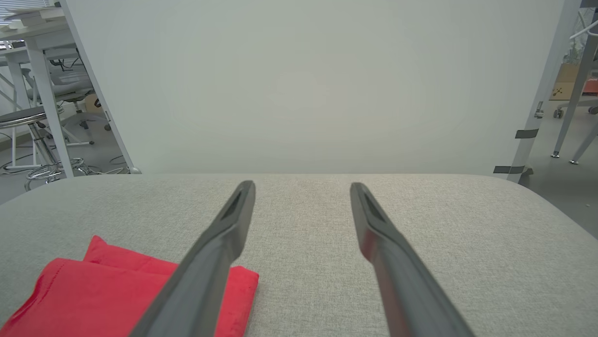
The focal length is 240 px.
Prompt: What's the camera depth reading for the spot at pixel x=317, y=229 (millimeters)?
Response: 321 mm

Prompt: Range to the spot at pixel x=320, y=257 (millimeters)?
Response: 280 mm

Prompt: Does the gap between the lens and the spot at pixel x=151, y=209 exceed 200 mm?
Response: yes

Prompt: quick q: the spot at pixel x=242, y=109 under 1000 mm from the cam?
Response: yes

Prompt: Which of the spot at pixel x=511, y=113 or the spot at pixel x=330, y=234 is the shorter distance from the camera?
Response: the spot at pixel x=330, y=234

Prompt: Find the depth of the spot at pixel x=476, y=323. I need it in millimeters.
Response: 206 mm

